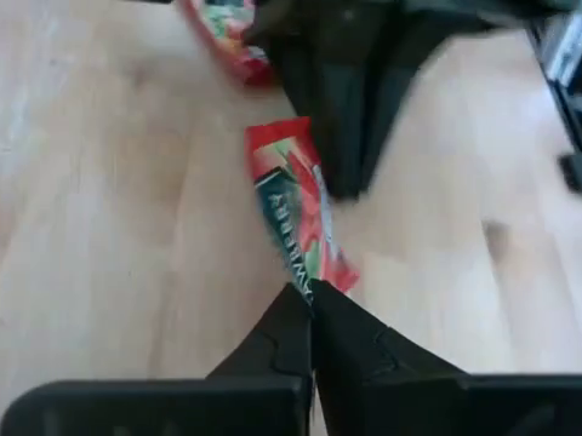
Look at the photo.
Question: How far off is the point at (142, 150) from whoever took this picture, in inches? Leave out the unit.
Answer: 5.5

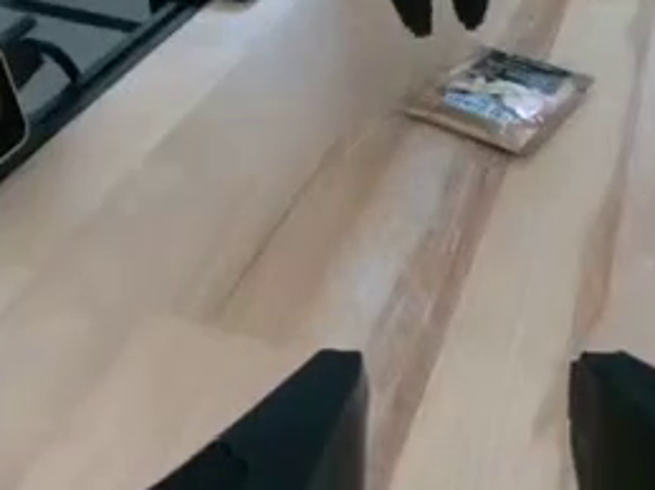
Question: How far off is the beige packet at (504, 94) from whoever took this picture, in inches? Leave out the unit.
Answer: 14.3

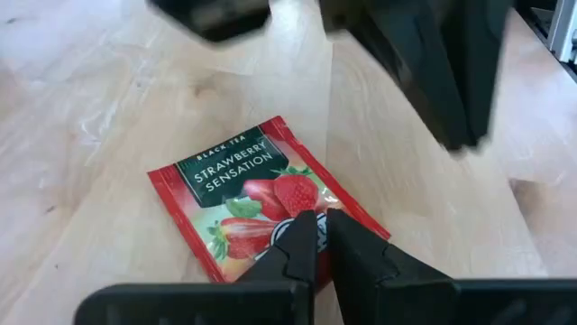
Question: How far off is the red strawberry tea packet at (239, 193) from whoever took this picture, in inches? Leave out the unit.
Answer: 4.6

